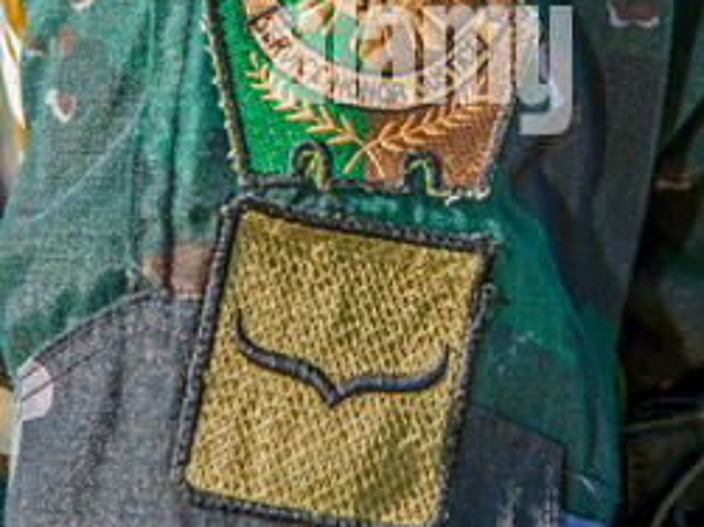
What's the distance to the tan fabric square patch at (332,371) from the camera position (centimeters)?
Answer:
42.6 cm.
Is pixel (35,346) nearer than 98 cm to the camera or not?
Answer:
Yes.
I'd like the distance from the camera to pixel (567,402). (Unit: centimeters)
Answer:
45.2 cm.
